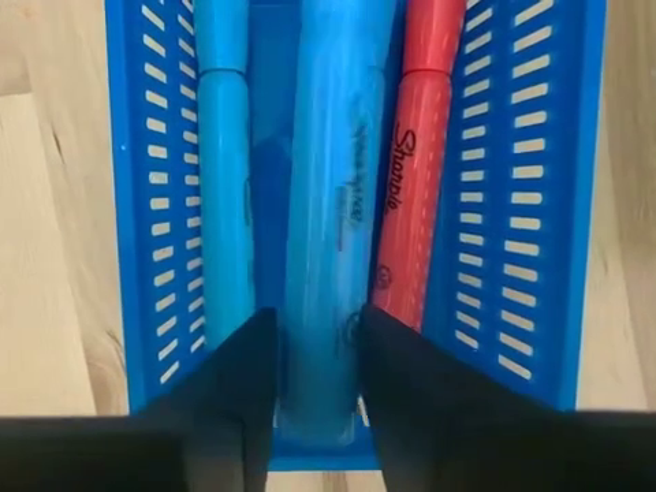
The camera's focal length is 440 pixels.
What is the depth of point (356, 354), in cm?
9.8
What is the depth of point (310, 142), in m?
0.10
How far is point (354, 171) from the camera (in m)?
0.10
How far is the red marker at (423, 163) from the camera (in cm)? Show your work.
Real span ≈ 1.7 cm
Endpoints: (391, 159), (442, 166)
Span in pixels = √((442 - 391)² + (166 - 159)²) = 51 px
Distance = focal length × real span / span in pixels = 440 × 1.7 / 51 = 14.7 cm
